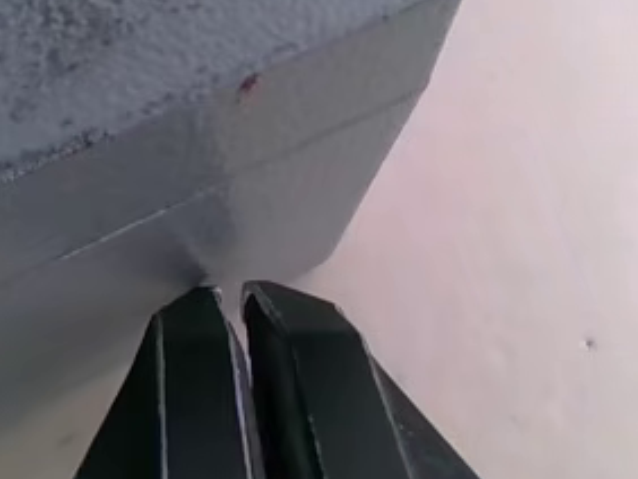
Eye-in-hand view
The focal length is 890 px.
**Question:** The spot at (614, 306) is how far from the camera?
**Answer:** 5.8 inches, roughly.

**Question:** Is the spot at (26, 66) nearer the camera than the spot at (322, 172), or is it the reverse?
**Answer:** Closer: the spot at (26, 66)

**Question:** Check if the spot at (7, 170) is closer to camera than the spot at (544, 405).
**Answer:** yes

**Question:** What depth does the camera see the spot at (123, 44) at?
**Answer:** That's 2.8 inches.

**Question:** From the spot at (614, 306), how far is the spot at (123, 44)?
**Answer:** Close to 3.9 inches.

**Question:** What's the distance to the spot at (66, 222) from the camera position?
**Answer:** I'd estimate 2.9 inches.

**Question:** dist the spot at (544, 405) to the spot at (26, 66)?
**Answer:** Looks like 3.8 inches.

